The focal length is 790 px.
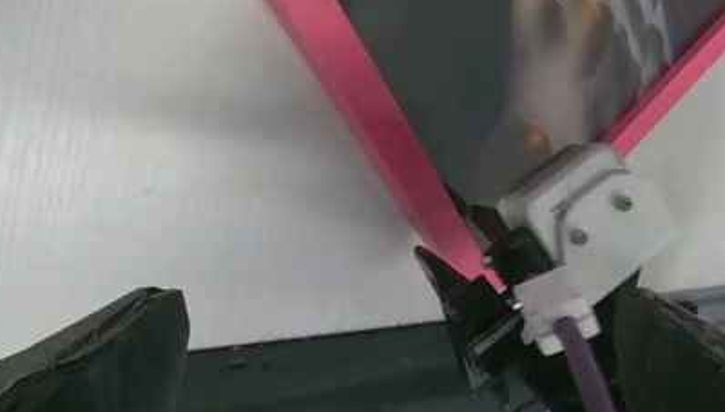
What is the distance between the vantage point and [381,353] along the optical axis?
46.7 cm

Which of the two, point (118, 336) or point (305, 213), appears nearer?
point (118, 336)

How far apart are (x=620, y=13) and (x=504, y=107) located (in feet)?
0.331

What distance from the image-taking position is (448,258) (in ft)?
1.416

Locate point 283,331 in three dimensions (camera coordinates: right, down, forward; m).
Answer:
(-0.044, 0.067, 0.411)

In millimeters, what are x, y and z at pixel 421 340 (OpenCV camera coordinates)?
(35, 86, 484)

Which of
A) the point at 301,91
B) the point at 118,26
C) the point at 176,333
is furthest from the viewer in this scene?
the point at 301,91

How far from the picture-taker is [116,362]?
0.114 meters

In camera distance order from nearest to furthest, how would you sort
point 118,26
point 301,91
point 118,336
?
point 118,336 → point 118,26 → point 301,91

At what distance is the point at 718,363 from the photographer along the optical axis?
3.75 inches

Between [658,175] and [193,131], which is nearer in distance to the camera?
[193,131]

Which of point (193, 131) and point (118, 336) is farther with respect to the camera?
point (193, 131)

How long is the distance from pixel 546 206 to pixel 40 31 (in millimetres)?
191

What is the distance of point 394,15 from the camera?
35.9 cm

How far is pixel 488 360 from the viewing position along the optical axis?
30.4cm

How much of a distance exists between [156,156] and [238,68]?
5.1 cm

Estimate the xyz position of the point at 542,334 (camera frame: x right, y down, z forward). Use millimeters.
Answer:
(64, 47, 273)

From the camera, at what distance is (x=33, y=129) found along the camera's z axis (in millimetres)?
294

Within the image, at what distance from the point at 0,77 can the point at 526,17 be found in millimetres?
259

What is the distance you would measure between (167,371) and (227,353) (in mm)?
268

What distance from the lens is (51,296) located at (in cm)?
32.7

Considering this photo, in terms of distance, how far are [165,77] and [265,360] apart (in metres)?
0.170

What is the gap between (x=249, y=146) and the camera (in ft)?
1.156
